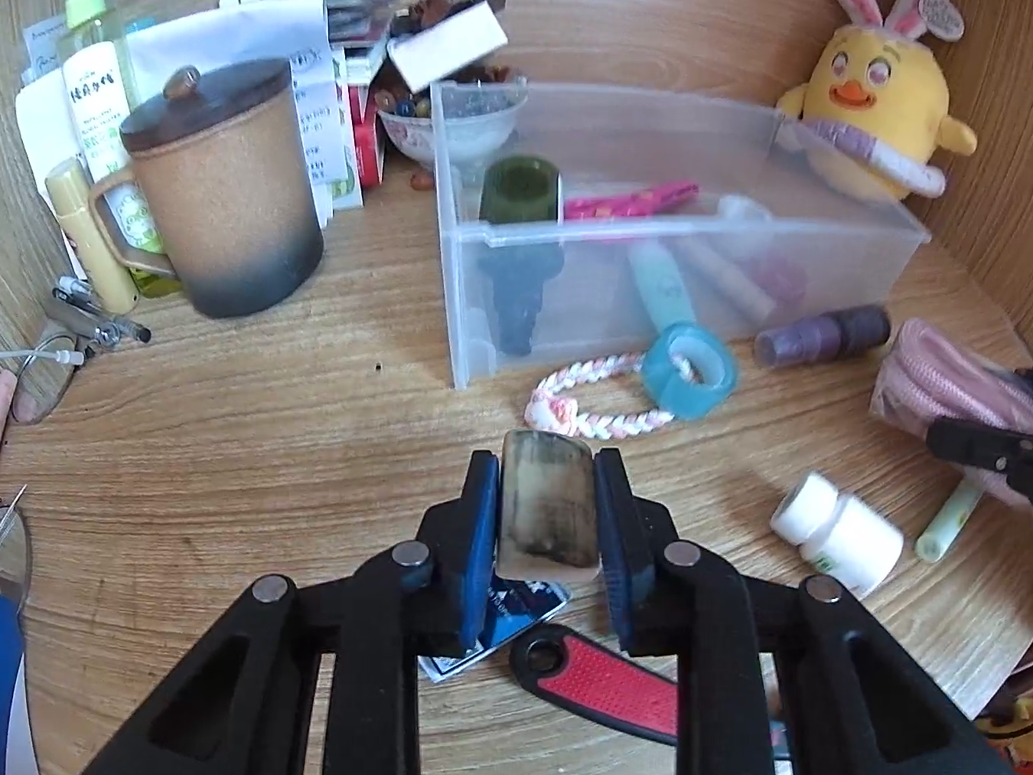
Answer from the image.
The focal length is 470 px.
### Sweeping your eyes across from the left edge, would the blue tape roll located at [677, 395] be seen before or after the midpoint?
a: before
b: after
b: after

### Switching this landscape shot to portrait by rotating it 90 degrees to the right, is the yellow chick plush located at [873, 98] above or below the blue tape roll located at [677, 395]?
a: above
b: below
b: below

### Would `dist(the blue tape roll located at [677, 395]) < dist(the yellow chick plush located at [873, 98])` evaluate to true, with dist measured from the camera?
a: no
b: yes
b: yes

